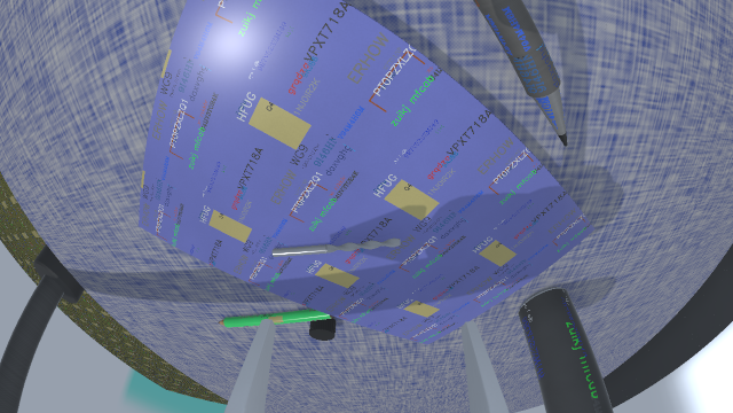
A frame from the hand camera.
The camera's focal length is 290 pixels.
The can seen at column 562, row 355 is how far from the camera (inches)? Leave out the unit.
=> 6.6
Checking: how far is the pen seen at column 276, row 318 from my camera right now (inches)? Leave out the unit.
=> 9.0
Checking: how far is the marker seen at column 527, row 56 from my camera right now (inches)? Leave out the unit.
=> 3.7
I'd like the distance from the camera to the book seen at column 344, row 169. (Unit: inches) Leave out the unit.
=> 4.9
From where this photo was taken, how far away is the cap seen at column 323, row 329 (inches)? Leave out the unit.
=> 8.8
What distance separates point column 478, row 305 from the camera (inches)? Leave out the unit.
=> 7.7
